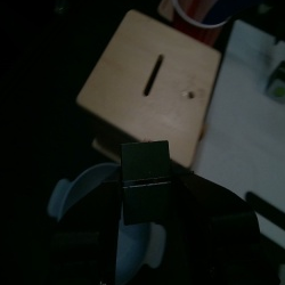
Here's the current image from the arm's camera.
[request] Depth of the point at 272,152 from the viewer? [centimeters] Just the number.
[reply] 37.6
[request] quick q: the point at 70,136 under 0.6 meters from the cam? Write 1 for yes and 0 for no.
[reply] 1
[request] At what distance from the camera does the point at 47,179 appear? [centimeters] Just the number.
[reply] 35.8
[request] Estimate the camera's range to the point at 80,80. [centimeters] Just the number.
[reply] 43.3
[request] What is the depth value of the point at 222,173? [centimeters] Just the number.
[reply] 35.7
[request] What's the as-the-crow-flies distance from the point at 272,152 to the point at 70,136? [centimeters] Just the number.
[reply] 43.5
